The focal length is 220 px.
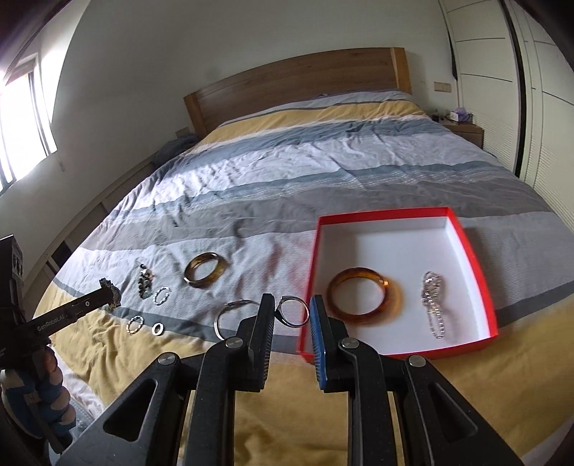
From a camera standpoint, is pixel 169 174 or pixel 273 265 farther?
pixel 169 174

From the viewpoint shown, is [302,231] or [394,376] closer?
[394,376]

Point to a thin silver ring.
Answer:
(295, 311)

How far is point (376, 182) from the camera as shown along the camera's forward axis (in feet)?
1.481

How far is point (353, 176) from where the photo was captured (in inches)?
19.50

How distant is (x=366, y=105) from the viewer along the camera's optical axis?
1.092 m

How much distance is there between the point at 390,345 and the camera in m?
0.200

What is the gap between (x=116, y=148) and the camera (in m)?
1.267

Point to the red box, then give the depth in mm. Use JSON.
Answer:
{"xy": [470, 251], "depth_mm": 207}

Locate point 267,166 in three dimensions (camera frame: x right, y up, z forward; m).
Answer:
(-0.083, 0.263, 0.710)

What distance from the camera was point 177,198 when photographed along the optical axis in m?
0.686

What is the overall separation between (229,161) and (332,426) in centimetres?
94.9

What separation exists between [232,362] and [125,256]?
1.989 feet

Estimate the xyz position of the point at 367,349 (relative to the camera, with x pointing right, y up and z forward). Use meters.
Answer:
(0.028, -0.039, 0.072)

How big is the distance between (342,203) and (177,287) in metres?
0.338

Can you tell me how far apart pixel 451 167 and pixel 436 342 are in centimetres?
49.0

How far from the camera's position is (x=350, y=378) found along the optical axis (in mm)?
64

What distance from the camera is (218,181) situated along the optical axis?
0.711 meters

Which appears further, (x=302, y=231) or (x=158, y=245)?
(x=158, y=245)
